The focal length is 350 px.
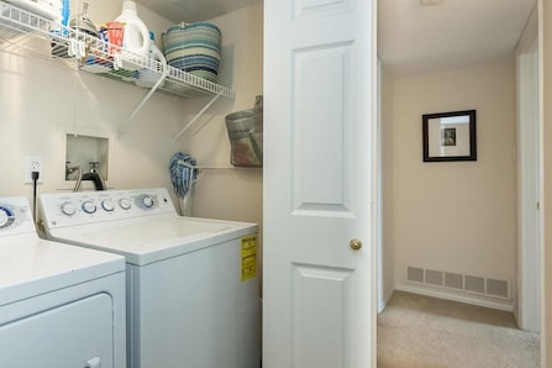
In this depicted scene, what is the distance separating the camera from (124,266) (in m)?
1.03

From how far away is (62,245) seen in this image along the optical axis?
1.16m

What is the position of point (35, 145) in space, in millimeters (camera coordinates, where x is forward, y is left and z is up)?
(1496, 1136, 183)

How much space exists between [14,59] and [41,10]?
499mm

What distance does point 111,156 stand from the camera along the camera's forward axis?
73.3 inches

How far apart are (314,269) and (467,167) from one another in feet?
8.66

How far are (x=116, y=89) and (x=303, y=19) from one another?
1.13 m

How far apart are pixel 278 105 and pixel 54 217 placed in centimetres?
105

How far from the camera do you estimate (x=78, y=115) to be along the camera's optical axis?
168cm

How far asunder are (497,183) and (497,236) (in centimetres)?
47

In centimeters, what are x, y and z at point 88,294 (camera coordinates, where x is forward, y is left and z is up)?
(92, 52, -30)

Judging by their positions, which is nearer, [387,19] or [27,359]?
[27,359]

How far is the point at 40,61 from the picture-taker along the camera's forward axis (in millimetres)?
1495

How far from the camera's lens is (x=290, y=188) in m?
1.47

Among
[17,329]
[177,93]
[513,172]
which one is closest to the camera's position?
[17,329]

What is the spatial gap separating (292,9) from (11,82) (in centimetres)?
127

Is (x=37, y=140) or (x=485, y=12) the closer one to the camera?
(x=37, y=140)

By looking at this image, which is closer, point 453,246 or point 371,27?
point 371,27

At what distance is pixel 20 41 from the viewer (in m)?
1.32

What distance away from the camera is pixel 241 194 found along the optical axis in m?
2.24

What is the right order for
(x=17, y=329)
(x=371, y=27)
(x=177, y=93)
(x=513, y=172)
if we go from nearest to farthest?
1. (x=17, y=329)
2. (x=371, y=27)
3. (x=177, y=93)
4. (x=513, y=172)

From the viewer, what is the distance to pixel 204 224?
1.74 meters

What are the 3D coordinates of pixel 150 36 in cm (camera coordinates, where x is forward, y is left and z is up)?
(167, 65, 76)
